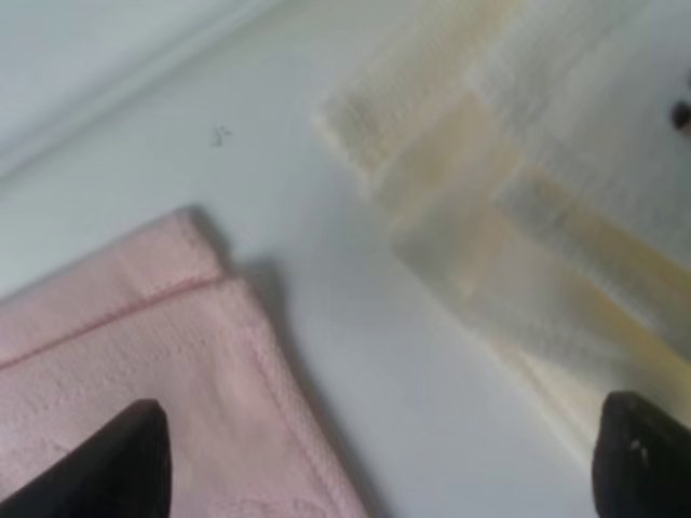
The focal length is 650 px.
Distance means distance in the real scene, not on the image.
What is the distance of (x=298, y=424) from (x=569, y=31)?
0.107m

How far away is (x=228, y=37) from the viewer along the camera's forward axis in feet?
0.430

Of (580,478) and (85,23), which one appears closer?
(85,23)

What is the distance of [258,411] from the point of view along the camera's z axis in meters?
0.156

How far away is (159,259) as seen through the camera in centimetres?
14.2

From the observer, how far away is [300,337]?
0.150m

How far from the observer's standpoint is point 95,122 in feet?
0.437

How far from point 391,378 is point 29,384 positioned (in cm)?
8.2

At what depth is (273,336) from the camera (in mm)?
150

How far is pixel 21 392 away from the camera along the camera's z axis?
0.148 m

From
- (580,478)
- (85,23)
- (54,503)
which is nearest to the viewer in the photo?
(54,503)

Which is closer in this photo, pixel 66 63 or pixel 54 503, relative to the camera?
pixel 54 503

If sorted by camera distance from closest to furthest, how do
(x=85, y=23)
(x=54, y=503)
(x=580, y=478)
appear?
1. (x=54, y=503)
2. (x=85, y=23)
3. (x=580, y=478)

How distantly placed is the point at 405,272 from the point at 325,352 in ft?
0.086

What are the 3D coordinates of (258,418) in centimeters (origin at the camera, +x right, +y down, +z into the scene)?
(-2.0, 3.8, 15.6)

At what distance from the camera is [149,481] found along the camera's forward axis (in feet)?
0.321

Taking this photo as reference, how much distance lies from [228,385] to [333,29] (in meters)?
0.082

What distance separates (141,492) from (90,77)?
0.265 feet

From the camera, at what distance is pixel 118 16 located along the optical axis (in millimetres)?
128

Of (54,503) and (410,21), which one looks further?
(410,21)

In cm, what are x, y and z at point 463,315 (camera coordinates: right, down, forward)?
(2.8, 1.4, 15.3)

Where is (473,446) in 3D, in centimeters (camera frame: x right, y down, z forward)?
(3.2, 4.7, 16.4)

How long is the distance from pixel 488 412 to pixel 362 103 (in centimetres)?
8.1
